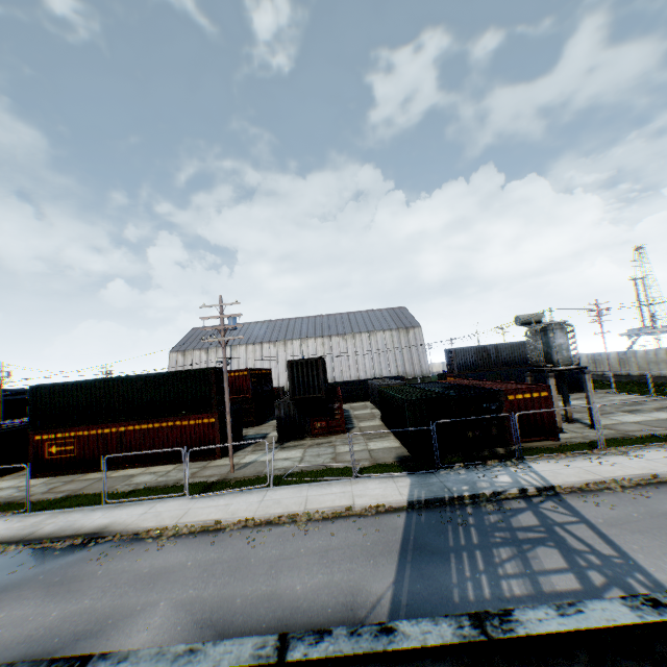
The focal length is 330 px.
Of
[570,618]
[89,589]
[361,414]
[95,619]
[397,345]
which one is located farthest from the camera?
[397,345]

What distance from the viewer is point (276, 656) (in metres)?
1.93

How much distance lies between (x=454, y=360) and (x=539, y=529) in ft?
94.3

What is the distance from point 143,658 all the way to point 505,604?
307 inches

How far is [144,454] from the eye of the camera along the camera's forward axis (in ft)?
70.8

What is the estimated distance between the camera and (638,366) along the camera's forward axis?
37719 mm

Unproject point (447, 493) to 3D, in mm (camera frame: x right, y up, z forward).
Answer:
(4269, -5985, 12477)

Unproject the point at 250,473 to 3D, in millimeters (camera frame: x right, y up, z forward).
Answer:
(-4390, -7428, 17672)

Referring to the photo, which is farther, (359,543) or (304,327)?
(304,327)

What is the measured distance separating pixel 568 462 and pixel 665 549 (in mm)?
6563

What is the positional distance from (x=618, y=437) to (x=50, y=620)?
23626 millimetres

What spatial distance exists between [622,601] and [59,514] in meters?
19.5

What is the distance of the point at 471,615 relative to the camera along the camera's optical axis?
2.08 meters

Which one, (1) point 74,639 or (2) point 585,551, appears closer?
(1) point 74,639

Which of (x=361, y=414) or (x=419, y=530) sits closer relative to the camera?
(x=419, y=530)

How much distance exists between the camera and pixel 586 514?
10.3 m

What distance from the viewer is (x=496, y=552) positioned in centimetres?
880

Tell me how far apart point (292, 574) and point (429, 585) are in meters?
3.51

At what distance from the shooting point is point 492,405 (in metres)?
17.9

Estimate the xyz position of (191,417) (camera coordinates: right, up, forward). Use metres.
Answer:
(-9.30, -5.48, 21.80)

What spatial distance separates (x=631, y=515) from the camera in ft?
32.7

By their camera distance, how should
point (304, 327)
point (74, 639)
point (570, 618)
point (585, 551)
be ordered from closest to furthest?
point (570, 618), point (74, 639), point (585, 551), point (304, 327)

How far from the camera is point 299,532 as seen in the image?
11078 mm
